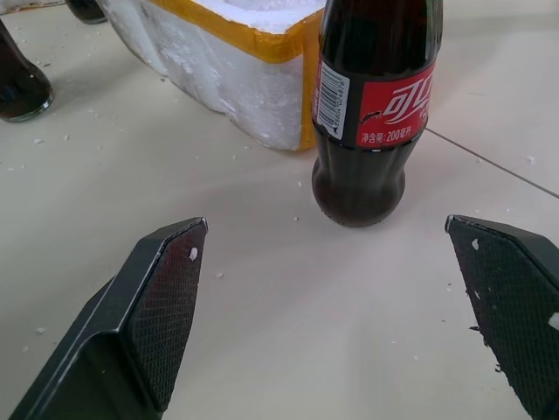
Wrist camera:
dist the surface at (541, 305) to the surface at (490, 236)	2 cm.
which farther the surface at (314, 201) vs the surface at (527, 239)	The surface at (314, 201).
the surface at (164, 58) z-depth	27 cm.
